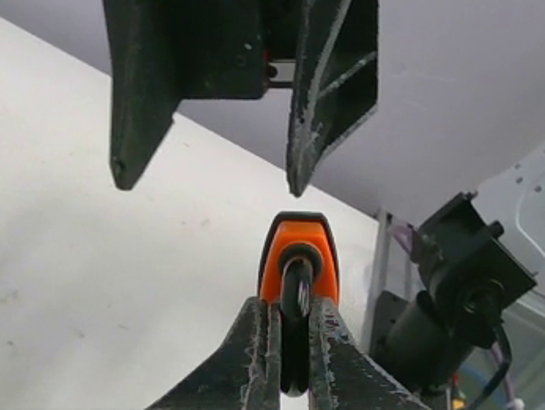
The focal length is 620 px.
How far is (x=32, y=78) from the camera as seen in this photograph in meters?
0.654

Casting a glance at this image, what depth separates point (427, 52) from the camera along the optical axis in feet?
2.318

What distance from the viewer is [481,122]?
28.43 inches

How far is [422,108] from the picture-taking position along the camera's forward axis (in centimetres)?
73.1

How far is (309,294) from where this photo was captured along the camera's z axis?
5.71 inches

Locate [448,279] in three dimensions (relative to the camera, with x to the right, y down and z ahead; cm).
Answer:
(12.4, 5.3, 43.0)

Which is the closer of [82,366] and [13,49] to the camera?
[82,366]

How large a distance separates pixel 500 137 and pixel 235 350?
685 millimetres

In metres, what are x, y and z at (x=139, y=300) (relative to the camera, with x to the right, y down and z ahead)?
(-0.094, 0.068, 0.437)

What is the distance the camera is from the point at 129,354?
15.38 inches

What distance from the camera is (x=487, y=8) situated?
0.674 m

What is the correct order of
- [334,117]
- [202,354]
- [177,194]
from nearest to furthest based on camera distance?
[334,117]
[202,354]
[177,194]

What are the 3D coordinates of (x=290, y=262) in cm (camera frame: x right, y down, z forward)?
(0.5, 1.4, 15.2)

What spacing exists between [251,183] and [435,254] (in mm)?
272

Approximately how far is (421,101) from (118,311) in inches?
18.11

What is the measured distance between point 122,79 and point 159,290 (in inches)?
10.04

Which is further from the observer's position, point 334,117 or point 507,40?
point 507,40

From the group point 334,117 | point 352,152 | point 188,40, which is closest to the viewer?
point 334,117

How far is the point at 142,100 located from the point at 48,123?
38.8cm

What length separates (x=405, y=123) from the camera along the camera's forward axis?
74.3cm

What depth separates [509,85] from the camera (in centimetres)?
69.9

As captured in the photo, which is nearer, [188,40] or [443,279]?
[188,40]

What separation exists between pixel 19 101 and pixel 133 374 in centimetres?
33.8
